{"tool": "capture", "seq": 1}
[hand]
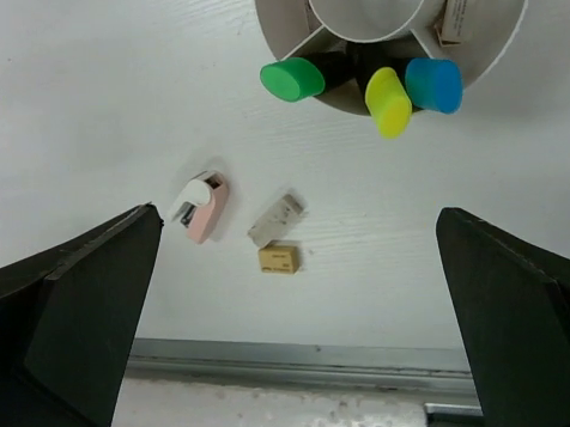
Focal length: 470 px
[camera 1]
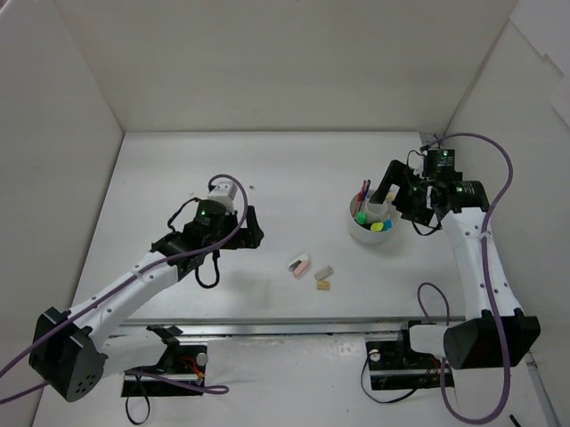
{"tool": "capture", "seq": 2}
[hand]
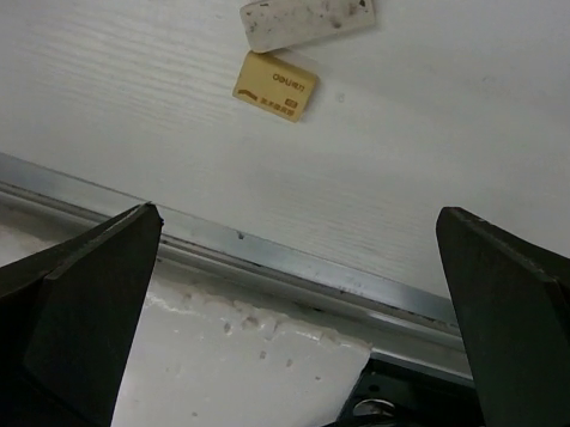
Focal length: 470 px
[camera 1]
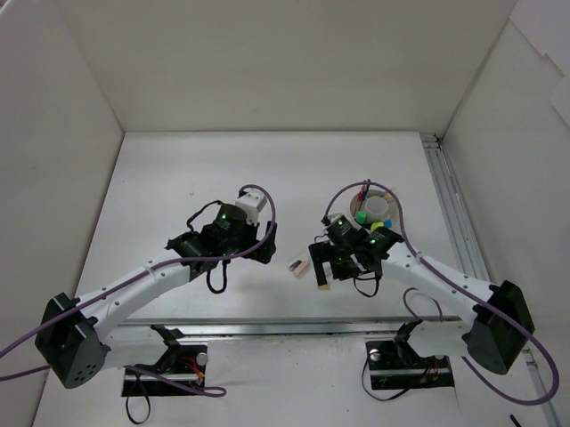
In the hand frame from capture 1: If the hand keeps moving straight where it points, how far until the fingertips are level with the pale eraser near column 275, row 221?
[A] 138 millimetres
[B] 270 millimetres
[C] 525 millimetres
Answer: [A]
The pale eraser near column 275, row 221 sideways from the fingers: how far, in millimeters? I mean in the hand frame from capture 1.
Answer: left: 17 millimetres
